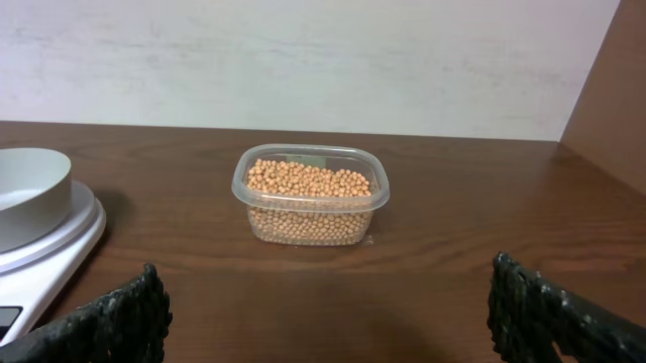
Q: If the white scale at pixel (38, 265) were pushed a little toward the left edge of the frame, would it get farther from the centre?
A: Yes.
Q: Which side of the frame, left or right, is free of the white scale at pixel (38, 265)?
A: Right.
